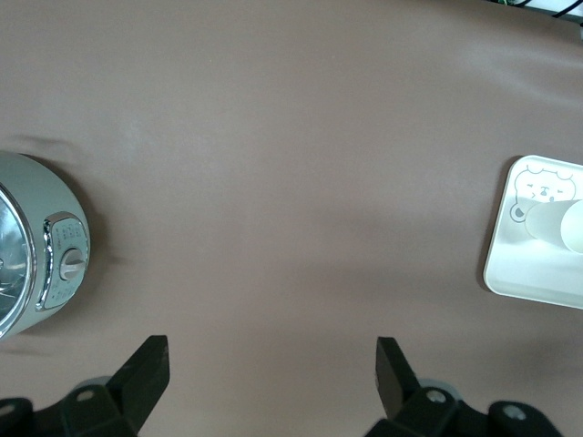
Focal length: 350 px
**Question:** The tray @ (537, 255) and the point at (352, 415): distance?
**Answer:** About 0.39 m

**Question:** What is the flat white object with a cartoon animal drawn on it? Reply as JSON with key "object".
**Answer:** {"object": "tray"}

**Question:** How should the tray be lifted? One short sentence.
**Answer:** Grip it by the rim and keep it level so the white item on it doesn't slide off.

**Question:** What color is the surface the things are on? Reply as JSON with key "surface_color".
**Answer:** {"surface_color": "beige"}

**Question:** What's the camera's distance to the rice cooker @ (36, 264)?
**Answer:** About 0.39 m

